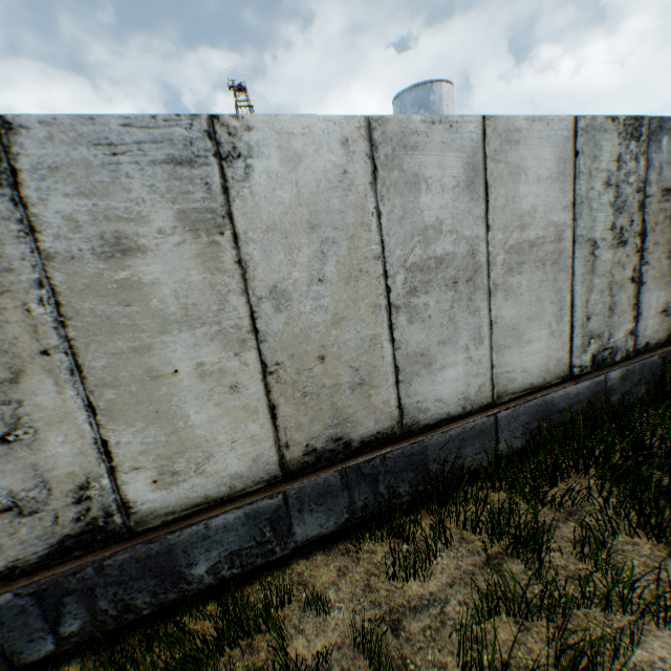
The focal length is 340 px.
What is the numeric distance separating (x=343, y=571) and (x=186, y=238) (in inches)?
122

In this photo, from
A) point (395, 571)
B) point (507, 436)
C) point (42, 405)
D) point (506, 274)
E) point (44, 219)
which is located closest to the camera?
point (44, 219)

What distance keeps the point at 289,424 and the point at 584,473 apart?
3298mm

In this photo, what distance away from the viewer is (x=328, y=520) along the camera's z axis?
3.20 m

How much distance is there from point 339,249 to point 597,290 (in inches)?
134

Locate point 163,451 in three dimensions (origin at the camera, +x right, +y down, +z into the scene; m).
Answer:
(-1.33, 0.89, 2.59)

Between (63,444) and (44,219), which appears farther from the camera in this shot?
(63,444)

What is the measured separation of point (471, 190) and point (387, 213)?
94cm

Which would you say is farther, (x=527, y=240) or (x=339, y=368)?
(x=527, y=240)

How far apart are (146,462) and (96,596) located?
1.08 m

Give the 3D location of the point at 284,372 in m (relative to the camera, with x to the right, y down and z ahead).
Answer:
(-0.43, 0.31, 2.83)

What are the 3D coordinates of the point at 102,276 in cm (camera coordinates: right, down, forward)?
(-157, -40, 226)

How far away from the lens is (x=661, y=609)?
2.25 metres

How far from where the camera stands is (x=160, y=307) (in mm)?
2420

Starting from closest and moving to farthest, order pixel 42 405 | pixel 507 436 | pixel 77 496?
pixel 42 405
pixel 77 496
pixel 507 436

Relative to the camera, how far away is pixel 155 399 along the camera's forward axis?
251 cm

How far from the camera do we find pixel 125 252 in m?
2.29

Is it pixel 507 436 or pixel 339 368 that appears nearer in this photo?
pixel 339 368

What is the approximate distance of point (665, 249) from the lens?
4.43m

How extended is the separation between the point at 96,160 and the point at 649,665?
4.73 meters

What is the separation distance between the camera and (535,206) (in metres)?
3.51

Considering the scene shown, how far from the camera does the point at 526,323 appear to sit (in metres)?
3.75

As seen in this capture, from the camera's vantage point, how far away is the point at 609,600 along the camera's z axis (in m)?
2.37
